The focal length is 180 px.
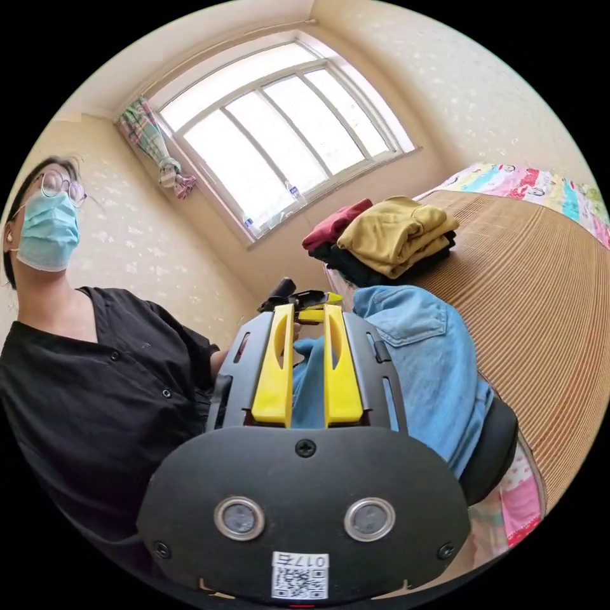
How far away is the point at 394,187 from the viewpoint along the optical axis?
1.189 metres

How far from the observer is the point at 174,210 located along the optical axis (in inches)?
40.69

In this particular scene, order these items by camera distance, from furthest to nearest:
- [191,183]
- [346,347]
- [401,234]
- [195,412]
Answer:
[191,183] → [401,234] → [195,412] → [346,347]

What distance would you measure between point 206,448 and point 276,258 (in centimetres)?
148.0

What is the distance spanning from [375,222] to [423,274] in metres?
0.195

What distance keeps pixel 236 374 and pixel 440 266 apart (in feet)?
1.794

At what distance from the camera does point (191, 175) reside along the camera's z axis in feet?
3.209

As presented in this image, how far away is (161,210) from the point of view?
88.6cm

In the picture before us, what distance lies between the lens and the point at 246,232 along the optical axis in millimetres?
1309

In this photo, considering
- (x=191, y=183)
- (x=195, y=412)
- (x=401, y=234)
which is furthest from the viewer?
(x=191, y=183)

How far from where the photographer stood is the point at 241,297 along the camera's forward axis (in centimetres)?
136.9

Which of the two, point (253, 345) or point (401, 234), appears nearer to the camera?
point (253, 345)

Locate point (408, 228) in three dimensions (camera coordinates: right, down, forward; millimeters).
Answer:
(230, -182, 330)

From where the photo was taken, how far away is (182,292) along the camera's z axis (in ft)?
2.632

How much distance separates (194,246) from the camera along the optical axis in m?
1.099

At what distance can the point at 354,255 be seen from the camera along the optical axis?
1.542 feet

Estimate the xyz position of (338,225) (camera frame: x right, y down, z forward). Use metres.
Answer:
(0.114, -0.278, 0.536)

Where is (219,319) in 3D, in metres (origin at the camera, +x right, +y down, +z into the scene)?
(-0.500, 0.051, 0.984)

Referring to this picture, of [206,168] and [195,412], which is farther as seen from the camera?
[206,168]

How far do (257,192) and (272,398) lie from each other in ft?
5.408

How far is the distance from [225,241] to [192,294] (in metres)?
0.653

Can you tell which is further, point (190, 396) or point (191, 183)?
point (191, 183)

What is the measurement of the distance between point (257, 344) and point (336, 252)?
19.78 inches
